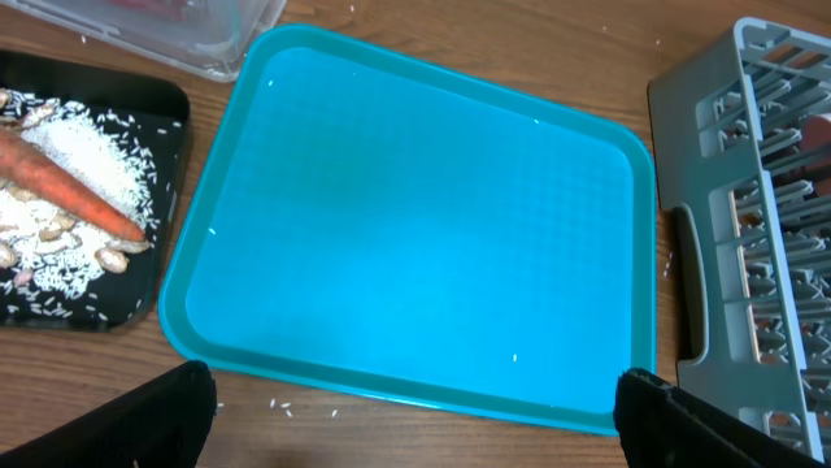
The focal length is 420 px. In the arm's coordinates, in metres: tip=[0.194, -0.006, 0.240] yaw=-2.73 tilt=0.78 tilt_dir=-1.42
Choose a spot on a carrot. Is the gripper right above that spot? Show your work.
Carrot: pixel (30, 169)
Where the gripper would land: (334, 367)
Gap right in the image ≈ -0.215 m
Gap up in the image ≈ 0.129 m
Image right, in the arm's axes = (cos(yaw), sin(yaw)) = (cos(-2.73), sin(-2.73)) = (-0.916, -0.400)
Image up, in the arm's axes = (-sin(yaw), cos(yaw)) = (0.400, -0.916)
Move = gap right × image right + gap up × image up = -0.215 × (-0.916, -0.400) + 0.129 × (0.400, -0.916) = (0.249, -0.032) m
Goal = tip + move = (0.194, -0.006) + (0.249, -0.032) = (0.443, -0.038) m
Length of the move = √(0.249² + (-0.032)²) = 0.251 m
Lined up (within 0.02 m)? 0.251 ≥ 0.02, so no
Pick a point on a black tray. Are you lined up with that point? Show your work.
Black tray: pixel (139, 96)
Where the gripper would land: (334, 367)
Gap right in the image ≈ -0.164 m
Gap up in the image ≈ 0.200 m
Image right, in the arm's axes = (cos(yaw), sin(yaw)) = (cos(-2.73), sin(-2.73)) = (-0.916, -0.400)
Image up, in the arm's axes = (-sin(yaw), cos(yaw)) = (0.400, -0.916)
Move = gap right × image right + gap up × image up = -0.164 × (-0.916, -0.400) + 0.200 × (0.400, -0.916) = (0.230, -0.118) m
Goal = tip + move = (0.194, -0.006) + (0.230, -0.118) = (0.424, -0.124) m
Length of the move = √(0.230² + (-0.118)²) = 0.259 m
Lined up (within 0.02 m)? 0.259 ≥ 0.02, so no
